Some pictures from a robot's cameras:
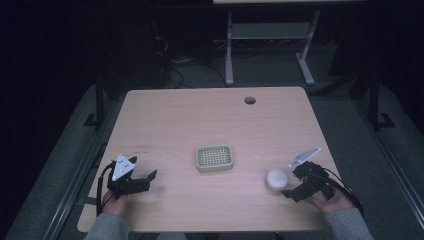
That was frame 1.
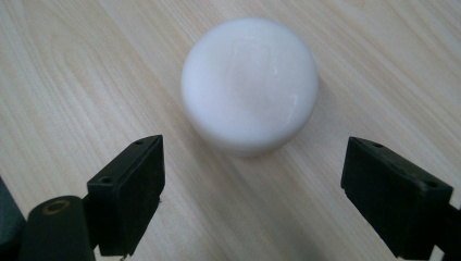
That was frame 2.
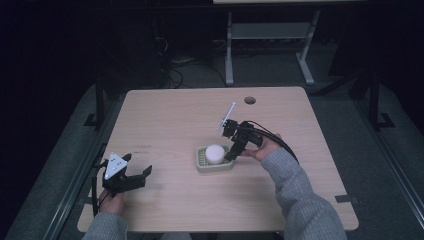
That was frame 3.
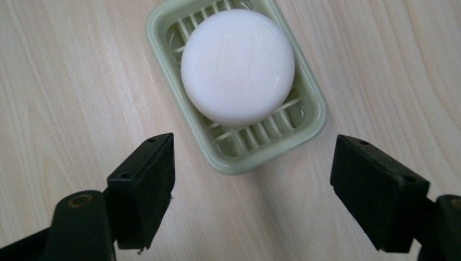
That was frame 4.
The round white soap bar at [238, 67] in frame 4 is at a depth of five inches.
